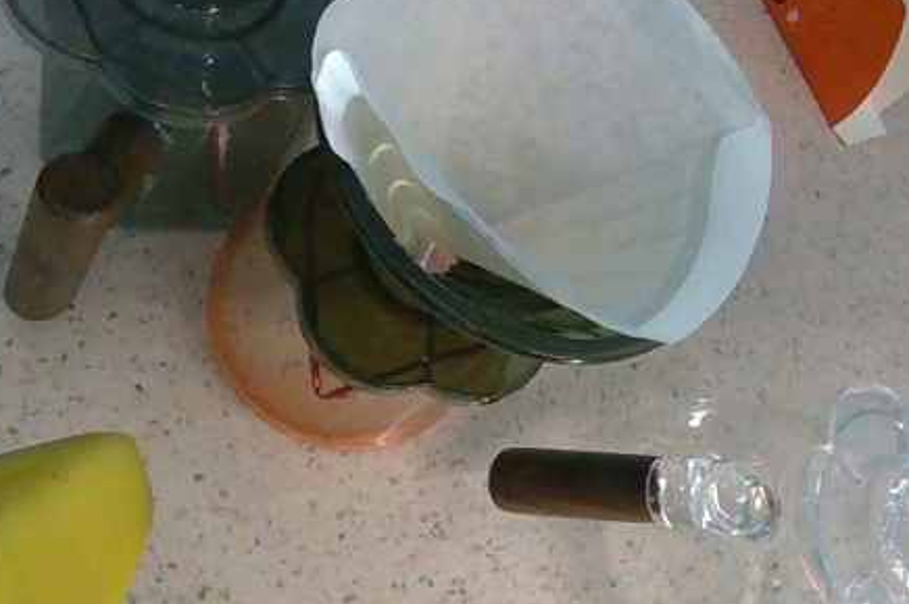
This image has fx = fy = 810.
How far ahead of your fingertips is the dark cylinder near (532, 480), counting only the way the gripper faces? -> Approximately 127mm.
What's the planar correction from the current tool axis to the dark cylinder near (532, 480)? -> 5mm left and 136mm down.
